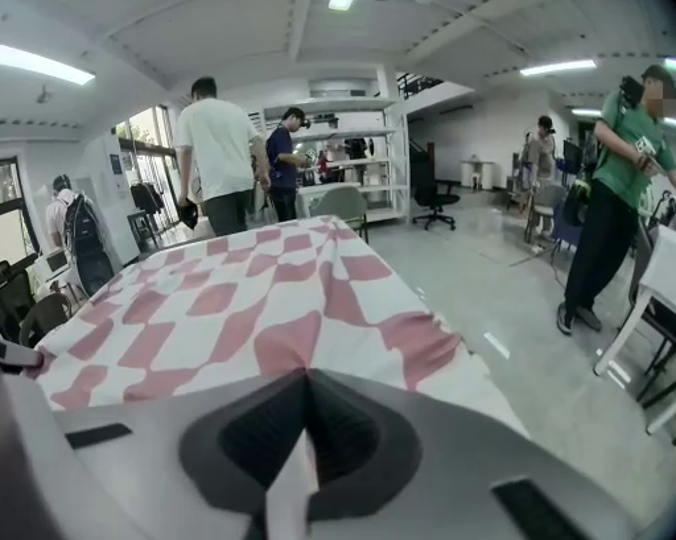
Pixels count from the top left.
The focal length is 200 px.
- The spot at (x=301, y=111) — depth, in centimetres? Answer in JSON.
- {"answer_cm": 170.9}
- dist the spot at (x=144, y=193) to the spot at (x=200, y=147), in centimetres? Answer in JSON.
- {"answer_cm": 416.3}
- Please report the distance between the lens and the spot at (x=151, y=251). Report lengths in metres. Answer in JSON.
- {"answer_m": 2.915}
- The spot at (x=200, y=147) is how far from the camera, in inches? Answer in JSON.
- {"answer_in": 38.2}
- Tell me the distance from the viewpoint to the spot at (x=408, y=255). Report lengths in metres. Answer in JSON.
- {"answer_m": 2.120}
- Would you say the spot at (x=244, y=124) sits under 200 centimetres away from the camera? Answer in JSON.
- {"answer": true}
